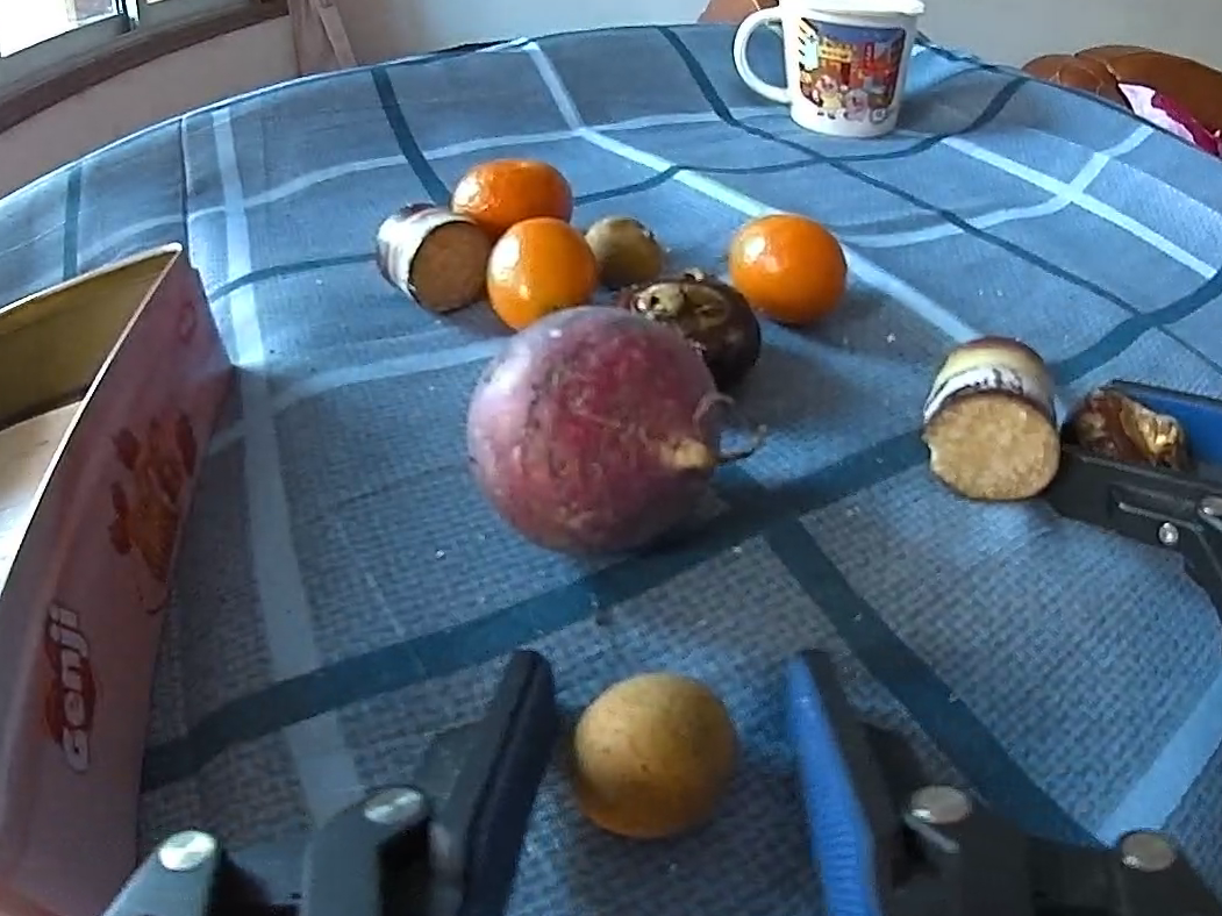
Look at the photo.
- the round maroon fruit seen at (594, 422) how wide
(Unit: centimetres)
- Around 4.5cm.
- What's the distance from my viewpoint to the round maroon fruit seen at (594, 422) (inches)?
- Around 4.8in.
